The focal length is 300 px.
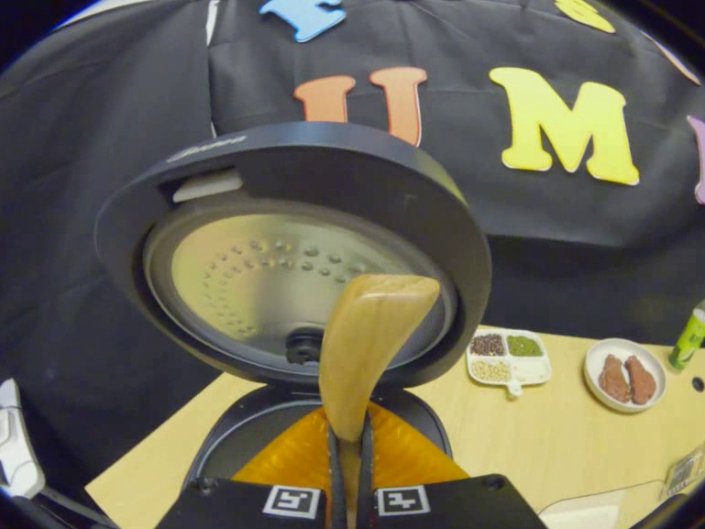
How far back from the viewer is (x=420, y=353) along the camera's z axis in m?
0.18

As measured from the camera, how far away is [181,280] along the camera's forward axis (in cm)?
14.1

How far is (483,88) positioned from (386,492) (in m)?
0.76

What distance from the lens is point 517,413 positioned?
1.161 feet

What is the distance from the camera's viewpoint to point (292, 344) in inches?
7.29

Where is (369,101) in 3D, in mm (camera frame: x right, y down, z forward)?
(41, -422, 572)

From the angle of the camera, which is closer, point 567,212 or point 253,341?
point 253,341

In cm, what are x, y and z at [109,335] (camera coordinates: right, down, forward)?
(-70.8, 21.0, 61.5)

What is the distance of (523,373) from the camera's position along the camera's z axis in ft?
1.38

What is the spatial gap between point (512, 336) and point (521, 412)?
20.6cm

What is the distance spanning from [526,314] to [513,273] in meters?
0.14

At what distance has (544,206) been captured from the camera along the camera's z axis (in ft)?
1.84

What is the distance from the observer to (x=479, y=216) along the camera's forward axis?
622 mm

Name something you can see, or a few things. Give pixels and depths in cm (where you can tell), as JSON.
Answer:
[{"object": "green bottle", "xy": [694, 326]}, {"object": "divided dish", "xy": [509, 356], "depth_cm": 47.2}, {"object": "rice cooker", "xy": [292, 249]}, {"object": "wooden spoon", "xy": [368, 346], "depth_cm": 9.1}, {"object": "plate", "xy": [623, 375]}, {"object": "table", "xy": [563, 442], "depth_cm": 27.4}]

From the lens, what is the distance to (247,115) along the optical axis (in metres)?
0.60

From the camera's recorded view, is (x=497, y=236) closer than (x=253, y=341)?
No

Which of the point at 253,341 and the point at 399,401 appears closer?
the point at 253,341

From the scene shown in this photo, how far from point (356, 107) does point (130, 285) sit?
2.073 feet
